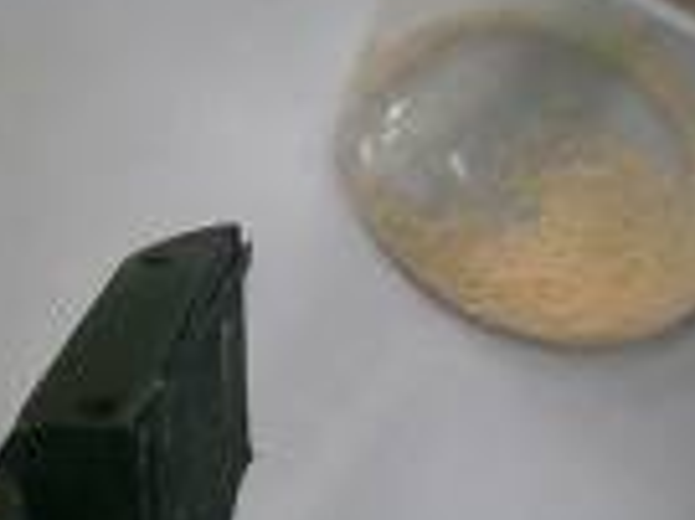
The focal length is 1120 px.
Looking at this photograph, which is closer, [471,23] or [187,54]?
[471,23]

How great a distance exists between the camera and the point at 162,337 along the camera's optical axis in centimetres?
8.8

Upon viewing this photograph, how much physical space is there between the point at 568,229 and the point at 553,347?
0.027m

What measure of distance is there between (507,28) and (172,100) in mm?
72

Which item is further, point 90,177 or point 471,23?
point 90,177

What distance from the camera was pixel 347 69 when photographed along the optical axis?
21.7 cm

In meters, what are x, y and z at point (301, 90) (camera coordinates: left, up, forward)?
(0.008, 0.032, 0.212)

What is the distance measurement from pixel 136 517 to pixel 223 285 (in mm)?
29

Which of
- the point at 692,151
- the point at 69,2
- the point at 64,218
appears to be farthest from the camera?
the point at 69,2

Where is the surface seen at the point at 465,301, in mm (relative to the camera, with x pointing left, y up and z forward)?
(-21, -7, 191)

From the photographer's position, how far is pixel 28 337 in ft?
0.572

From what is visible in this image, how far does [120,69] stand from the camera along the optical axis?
205 millimetres

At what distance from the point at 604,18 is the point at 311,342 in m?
0.073

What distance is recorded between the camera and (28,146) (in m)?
0.193

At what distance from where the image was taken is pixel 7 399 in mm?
168

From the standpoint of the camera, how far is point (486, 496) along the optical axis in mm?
177

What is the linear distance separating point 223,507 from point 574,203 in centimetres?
9.1

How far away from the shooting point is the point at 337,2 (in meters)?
0.226

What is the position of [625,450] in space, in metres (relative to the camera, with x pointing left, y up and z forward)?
(-0.048, -0.032, 0.188)

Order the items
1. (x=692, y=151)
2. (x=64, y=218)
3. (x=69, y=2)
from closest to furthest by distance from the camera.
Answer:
(x=692, y=151) < (x=64, y=218) < (x=69, y=2)

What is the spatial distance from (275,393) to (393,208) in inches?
1.54

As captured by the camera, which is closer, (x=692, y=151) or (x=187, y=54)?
(x=692, y=151)

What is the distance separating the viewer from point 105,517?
0.076 metres
